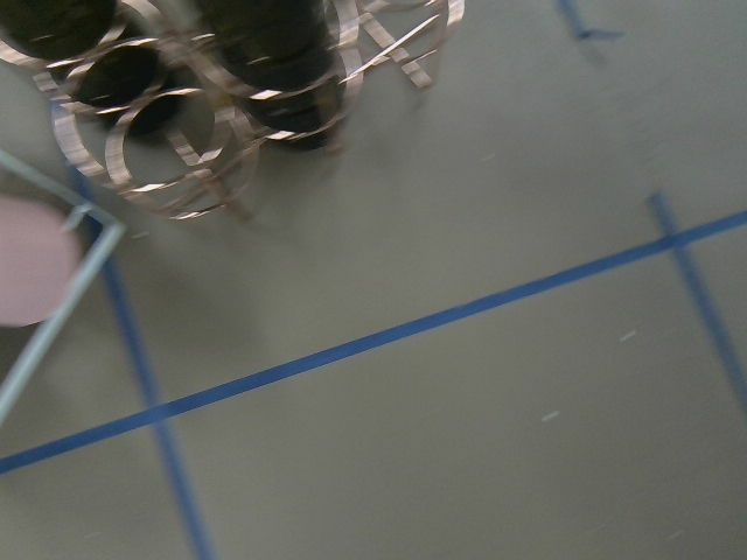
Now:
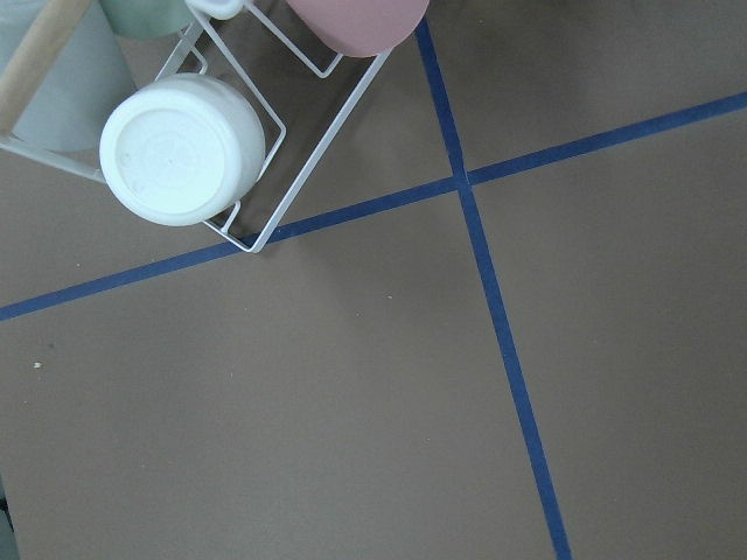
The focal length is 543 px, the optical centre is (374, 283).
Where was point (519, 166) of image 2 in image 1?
[208, 397]
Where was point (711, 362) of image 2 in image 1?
out of view
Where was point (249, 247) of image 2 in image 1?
out of view
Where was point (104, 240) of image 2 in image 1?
out of view
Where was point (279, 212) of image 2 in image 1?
out of view
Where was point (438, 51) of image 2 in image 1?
[128, 292]
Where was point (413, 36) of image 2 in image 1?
[105, 278]
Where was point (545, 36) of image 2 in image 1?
[225, 277]
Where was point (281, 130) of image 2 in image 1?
out of view
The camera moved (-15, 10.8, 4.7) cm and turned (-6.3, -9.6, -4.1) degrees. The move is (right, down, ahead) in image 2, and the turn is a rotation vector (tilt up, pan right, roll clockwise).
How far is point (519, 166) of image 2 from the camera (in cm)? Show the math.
Same point in image 1: (208, 397)
Lens distortion: small
With the camera's turn undone = (208, 397) rotated by (6.3, 9.6, 4.1) degrees = (300, 324)
Parallax in x = 300 - 519 = -219 px
Pixels from centre = 300 - 374 = -74 px
Depth = (focal length * move right - pixels from centre * move ahead) / parallax = (543 * (-15) - (-74) * 4.7) / (-219) = (-8145 - (-347.8)) / (-219) = -7797.2 / (-219) = 35.6 cm
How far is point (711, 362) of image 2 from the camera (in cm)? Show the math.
Same point in image 1: out of view, so can't triangulate
Depth by eye: about 34.1 cm
